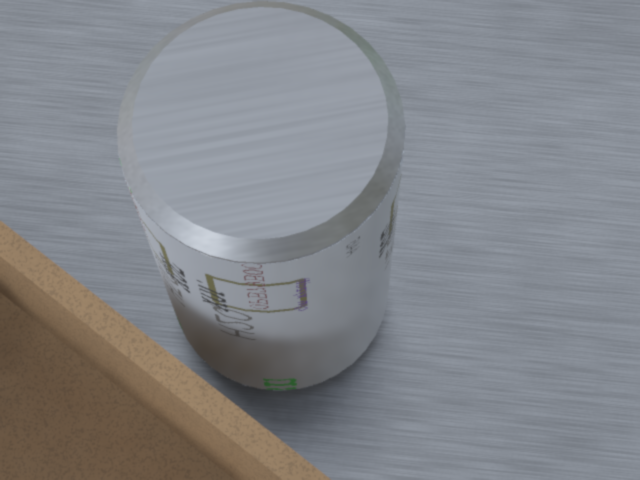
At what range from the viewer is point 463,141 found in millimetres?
437

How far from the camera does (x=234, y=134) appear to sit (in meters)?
0.305

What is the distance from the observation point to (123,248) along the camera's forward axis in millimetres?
426

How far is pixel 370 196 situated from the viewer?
301 mm

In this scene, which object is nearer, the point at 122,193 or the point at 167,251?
the point at 167,251

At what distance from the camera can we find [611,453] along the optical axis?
401mm

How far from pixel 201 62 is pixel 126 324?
7.1cm

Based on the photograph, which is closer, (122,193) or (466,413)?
(466,413)

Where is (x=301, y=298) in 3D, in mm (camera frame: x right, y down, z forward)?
(-4, 14, 326)

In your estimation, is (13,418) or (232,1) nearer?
(13,418)

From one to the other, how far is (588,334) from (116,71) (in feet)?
0.574

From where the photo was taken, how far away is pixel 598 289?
1.375 ft

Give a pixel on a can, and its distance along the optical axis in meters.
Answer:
[267,187], 0.300 meters

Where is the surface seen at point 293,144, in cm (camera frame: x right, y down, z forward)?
(-0.6, -2.1, 30.4)

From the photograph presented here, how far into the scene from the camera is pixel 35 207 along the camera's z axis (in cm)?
43.1

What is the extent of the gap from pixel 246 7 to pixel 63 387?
0.481 feet

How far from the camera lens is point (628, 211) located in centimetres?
42.8

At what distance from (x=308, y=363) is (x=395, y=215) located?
0.062 metres
